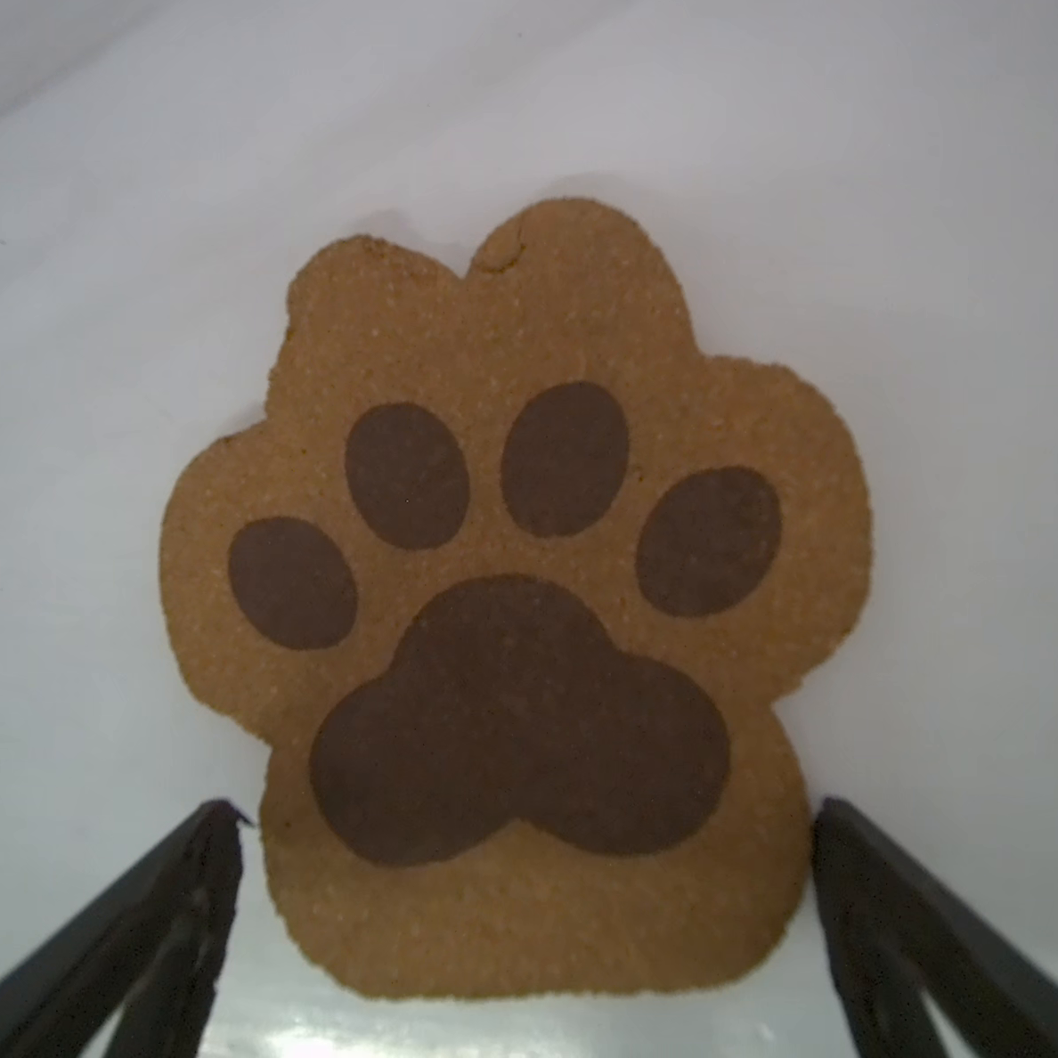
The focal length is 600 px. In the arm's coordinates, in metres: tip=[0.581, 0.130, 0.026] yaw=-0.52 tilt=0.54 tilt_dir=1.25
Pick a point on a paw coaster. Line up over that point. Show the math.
Paw coaster: pixel (519, 544)
Spot straight below the gripper: (514, 827)
Offset right in the image ≈ 0.002 m
Offset up in the image ≈ 0.044 m
Image right, in the arm's axes = (cos(yaw), sin(yaw)) = (cos(-0.52), sin(-0.52)) = (0.868, -0.497)
Image up, in the arm's axes = (-sin(yaw), cos(yaw)) = (0.497, 0.868)
Move = offset right × image right + offset up × image up = 0.002 × (0.868, -0.497) + 0.044 × (0.497, 0.868) = (0.024, 0.037) m
Goal = tip + move = (0.581, 0.130) + (0.024, 0.037) = (0.605, 0.167) m
Length of the move = √(0.024² + 0.037²) = 0.044 m
Lined up before moving (within 0.02 m)? 0.044 ≥ 0.02, so no
